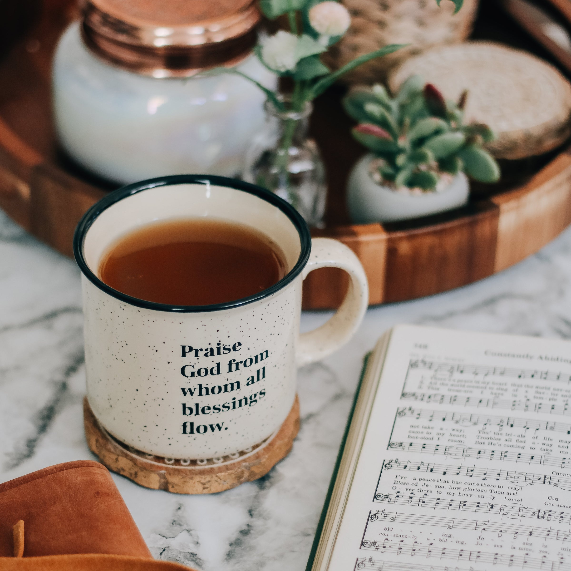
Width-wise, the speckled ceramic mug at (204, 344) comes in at 9.8cm.
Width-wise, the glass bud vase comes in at 4.1cm.
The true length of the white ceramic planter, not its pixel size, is 5.9cm.
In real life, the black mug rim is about 9.4cm long.
